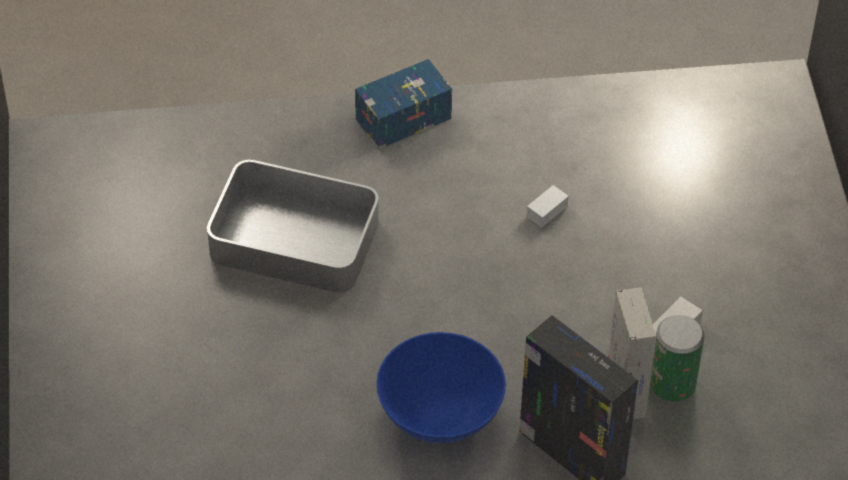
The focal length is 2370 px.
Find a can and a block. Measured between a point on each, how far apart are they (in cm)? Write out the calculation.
Can: at (677, 358), depth ≈ 324.2 cm
Block: at (547, 206), depth ≈ 352.0 cm
Difference in the image plane ≈ 26.8 cm
Depth difference = 352.0 - 324.2 = 27.8 cm
Distance = sqrt(difference in the image plane^2 + depth difference^2) = sqrt(26.8^2 + 27.8^2) = 38.6 cm
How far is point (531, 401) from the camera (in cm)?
321.2
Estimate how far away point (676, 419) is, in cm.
330.6
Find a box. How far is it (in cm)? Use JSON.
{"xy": [576, 403], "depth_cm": 312.4}
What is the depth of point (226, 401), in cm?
331.8
